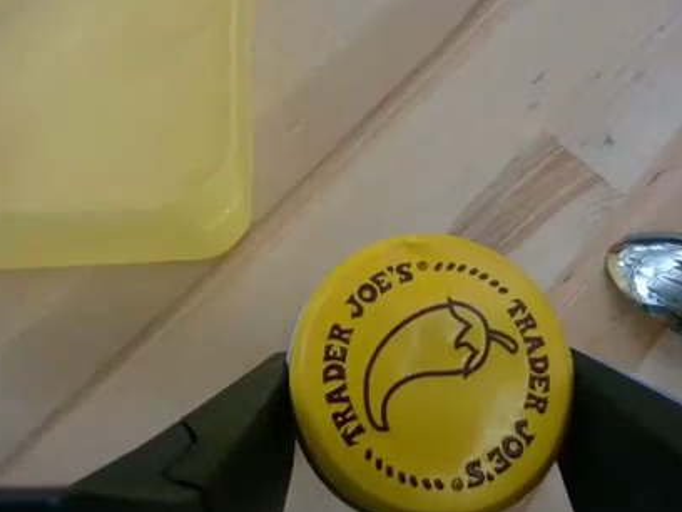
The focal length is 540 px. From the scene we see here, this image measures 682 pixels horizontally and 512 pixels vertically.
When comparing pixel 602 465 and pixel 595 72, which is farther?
pixel 595 72

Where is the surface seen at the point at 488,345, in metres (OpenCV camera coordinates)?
(0.024, 0.014, 0.086)

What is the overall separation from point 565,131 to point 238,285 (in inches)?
5.78

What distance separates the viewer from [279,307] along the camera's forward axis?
0.662 ft

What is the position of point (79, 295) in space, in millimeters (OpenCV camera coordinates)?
(-97, 15, 204)

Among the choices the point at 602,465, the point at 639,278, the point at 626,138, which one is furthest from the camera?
the point at 626,138

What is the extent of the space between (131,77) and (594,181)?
7.69 inches

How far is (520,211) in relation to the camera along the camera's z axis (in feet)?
0.695

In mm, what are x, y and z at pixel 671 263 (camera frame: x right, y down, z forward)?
(123, 3, 195)

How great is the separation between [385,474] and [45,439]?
15.7 centimetres

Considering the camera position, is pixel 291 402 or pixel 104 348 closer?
pixel 291 402

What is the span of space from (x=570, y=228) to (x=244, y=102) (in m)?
0.141

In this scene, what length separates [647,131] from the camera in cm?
22.2

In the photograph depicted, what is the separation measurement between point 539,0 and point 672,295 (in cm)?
14.2

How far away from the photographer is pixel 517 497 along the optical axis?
0.269 ft

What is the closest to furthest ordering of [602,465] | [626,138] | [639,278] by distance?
[602,465] < [639,278] < [626,138]

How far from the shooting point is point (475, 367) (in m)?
0.084

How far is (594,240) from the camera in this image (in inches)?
8.19

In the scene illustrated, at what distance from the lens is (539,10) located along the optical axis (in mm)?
240

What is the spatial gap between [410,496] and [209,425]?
0.032m

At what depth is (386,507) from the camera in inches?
3.16

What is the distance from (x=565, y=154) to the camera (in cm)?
21.9

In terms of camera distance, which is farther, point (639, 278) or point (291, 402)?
point (639, 278)
